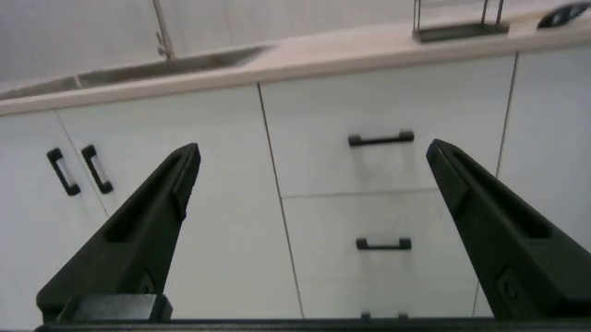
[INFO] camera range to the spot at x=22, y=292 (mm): 830
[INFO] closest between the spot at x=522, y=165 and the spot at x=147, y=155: spot at x=522, y=165
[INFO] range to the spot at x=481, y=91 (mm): 446
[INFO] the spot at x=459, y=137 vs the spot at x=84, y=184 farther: spot at x=84, y=184
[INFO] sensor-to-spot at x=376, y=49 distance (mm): 482
